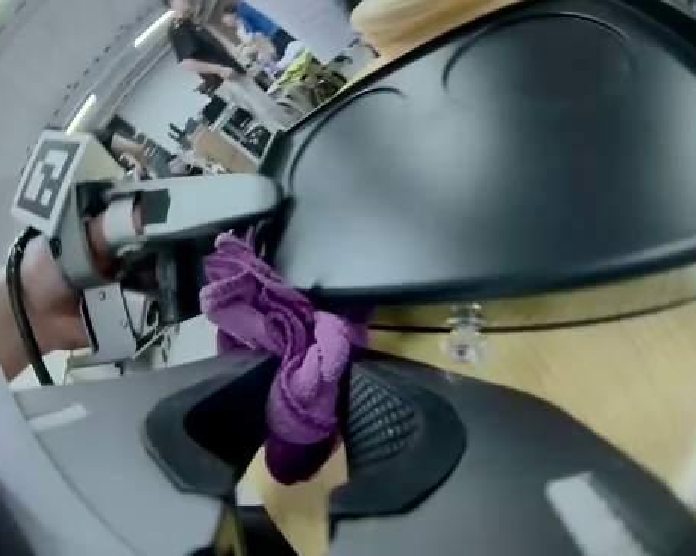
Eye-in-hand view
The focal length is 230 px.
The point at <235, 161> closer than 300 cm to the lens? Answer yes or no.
yes
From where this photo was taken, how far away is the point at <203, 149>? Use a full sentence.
The distance from the camera to the point at <203, 149> comes out to 180.3 cm.
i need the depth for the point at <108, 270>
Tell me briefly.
The depth of the point at <108, 270> is 10.1 cm.
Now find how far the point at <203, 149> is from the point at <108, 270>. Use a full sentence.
The actual distance between the point at <108, 270> and the point at <203, 149> is close to 251.1 cm.
